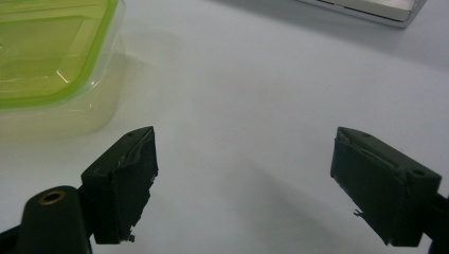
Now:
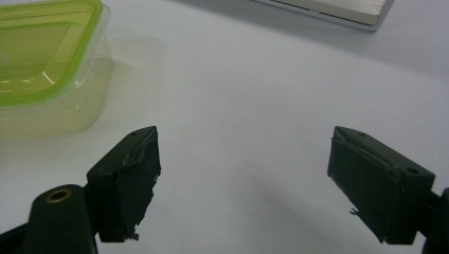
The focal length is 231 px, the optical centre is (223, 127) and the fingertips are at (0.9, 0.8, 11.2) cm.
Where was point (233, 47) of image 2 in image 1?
[251, 43]
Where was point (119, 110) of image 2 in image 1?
[133, 110]
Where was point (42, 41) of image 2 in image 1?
[55, 37]
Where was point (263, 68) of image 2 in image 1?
[283, 67]
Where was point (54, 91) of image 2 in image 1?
[69, 92]
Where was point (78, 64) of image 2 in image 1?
[93, 63]
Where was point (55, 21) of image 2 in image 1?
[68, 16]
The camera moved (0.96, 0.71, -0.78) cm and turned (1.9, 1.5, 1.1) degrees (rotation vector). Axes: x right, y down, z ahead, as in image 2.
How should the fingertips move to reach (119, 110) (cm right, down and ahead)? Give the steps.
Same point in image 1: (133, 110)
Lens distortion: small
Without the rotation = (133, 110) rotated by (-1.9, -1.5, -1.1) degrees = (126, 119)
Disparity in y = 119 - 110 = 9 px, too small to triangulate
Depth by eye ≈ 18.0 cm
Right of the camera = (x - centre x) * depth / focal length = (119 - 223) * 18.0 / 231 = -8.1 cm
Down from the camera = (y - centre y) * depth / focal length = (110 - 127) * 18.0 / 231 = -1.3 cm
Offset = (right, down, depth) - fingertips = (-8.1, -1.3, 18.0) - (0.9, 0.8, 11.2) = (-9.0, -2.1, 6.8) cm
Between the fingers? no
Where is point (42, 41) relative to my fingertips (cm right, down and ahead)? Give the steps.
Same point in image 1: (55, 37)
Lens distortion: small
Without the rotation = (55, 37) rotated by (-1.9, -1.5, -1.1) degrees = (46, 47)
Disparity in y = 47 - 41 = 6 px, too small to triangulate
Depth by eye ≈ 20.8 cm
Right of the camera ≈ -16.5 cm
Down from the camera ≈ -7.8 cm
Offset = (right, down, depth) - fingertips = (-16.5, -7.8, 20.8) - (0.9, 0.8, 11.2) = (-17.4, -8.6, 9.6) cm
Between the fingers? no
